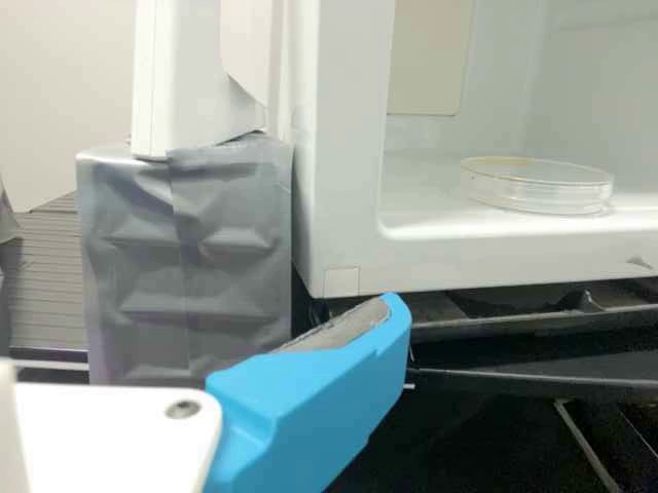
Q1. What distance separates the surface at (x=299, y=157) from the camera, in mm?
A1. around 233 millimetres

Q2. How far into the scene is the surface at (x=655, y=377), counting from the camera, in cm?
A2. around 23.0 centimetres

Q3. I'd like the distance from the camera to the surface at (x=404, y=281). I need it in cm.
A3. around 24.3 centimetres

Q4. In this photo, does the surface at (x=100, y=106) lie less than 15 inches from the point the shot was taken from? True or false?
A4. false

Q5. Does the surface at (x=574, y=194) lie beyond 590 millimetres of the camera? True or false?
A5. false

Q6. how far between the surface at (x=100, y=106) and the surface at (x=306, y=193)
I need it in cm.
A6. around 82.0 centimetres

